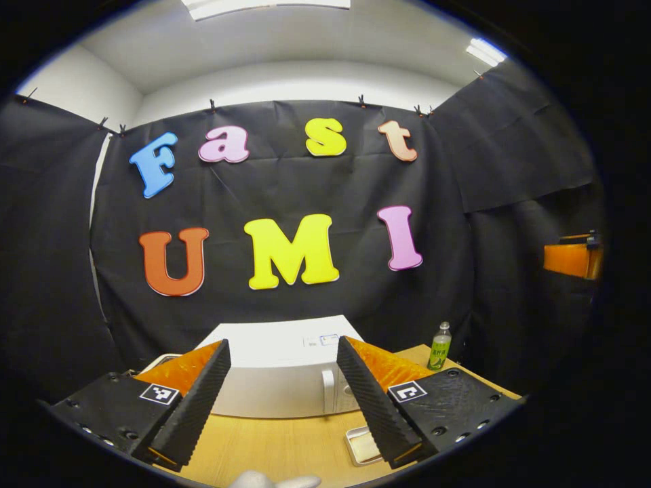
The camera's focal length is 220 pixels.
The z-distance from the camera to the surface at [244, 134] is 0.807 m.
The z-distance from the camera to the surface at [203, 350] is 0.106 m.
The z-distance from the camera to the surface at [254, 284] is 0.759 m.
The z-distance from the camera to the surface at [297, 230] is 0.822 m.
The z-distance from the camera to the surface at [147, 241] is 0.638 m.
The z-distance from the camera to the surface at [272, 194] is 0.814 m.
